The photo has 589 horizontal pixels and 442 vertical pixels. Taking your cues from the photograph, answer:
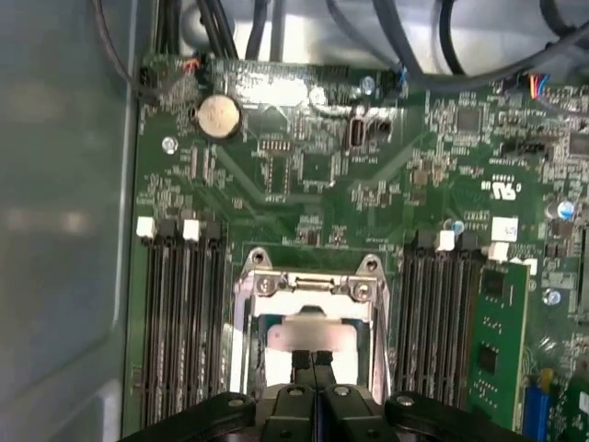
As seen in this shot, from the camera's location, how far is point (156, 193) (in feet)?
0.583

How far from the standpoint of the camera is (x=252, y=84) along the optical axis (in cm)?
17.8

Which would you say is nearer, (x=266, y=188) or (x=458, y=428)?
(x=458, y=428)

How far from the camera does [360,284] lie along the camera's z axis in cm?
17.5

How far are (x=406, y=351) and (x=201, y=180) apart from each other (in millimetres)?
131

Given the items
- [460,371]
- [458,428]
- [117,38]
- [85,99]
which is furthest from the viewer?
[460,371]

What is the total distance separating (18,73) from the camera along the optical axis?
3.98 inches

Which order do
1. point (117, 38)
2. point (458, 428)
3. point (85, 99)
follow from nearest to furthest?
1. point (458, 428)
2. point (85, 99)
3. point (117, 38)

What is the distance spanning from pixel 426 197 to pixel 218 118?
108 mm

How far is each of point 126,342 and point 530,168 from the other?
0.715 ft

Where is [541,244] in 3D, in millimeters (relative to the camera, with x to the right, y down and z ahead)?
(125, 10, 182)

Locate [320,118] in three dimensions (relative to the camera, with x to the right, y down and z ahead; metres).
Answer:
(0.014, -0.052, 0.179)

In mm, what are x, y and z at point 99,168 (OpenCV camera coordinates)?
(-80, -24, 150)

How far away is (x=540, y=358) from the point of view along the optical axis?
7.19 inches

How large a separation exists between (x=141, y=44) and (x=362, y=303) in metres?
0.164

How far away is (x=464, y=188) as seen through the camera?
18.1cm

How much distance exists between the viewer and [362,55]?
19.1 centimetres

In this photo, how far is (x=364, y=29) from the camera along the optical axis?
0.192 meters

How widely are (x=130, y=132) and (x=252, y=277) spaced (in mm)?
90

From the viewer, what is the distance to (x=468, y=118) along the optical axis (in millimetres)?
180

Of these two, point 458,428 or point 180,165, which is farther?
point 180,165

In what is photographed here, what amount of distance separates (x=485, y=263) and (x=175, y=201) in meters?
0.150
